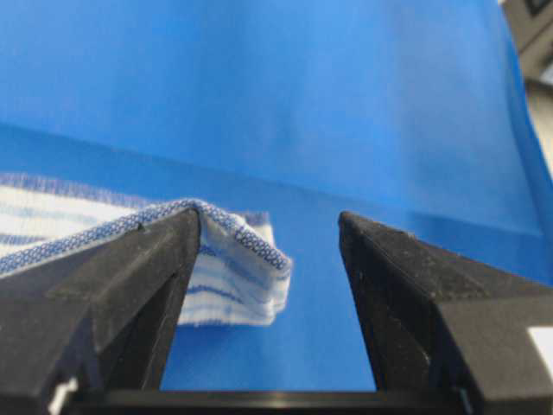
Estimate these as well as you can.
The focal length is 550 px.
(1) What's the straight distance from the surface at [183, 355] over to the surface at [96, 116]?
Solution: Around 4.9 in.
(2) I want to know how far the surface at [421, 137] is from the surface at [380, 17].
Solution: About 4.2 in, straight-line.
(3) i need the depth for the surface at [380, 17]
Solution: Approximately 15.6 in.
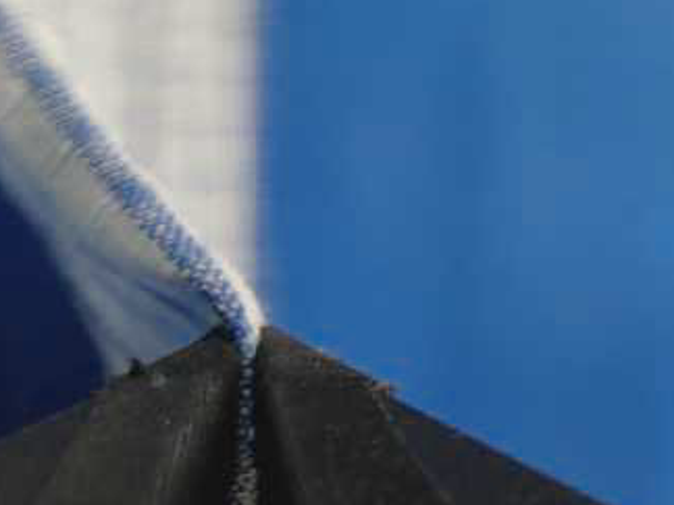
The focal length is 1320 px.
(4) What's the straight distance from the surface at [184, 52] over to the surface at [629, 75]?
Solution: Around 4.9 in.
(5) I want to know how far the surface at [78, 360] is from the surface at [412, 283].
Solution: About 3.3 in, straight-line.
(6) i need the depth for the surface at [406, 316]
Solution: Approximately 12.3 in.
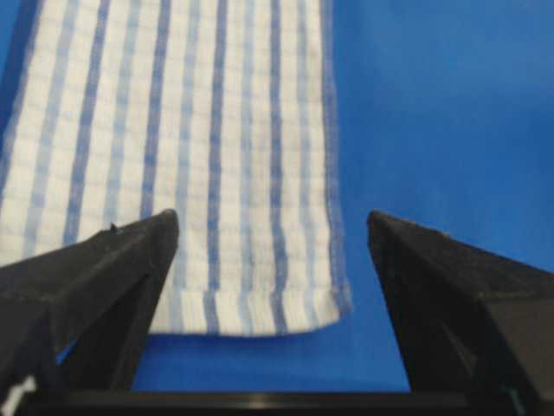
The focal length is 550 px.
(7) What's the straight distance from the surface at [230, 156] over to the surface at [14, 233]?
Solution: Around 3.7 in.
(8) I want to know how far the surface at [55, 227] is from the surface at [430, 277].
Solution: About 5.7 in, straight-line.
(9) i need the depth for the surface at [14, 233]
Solution: Approximately 7.9 in.
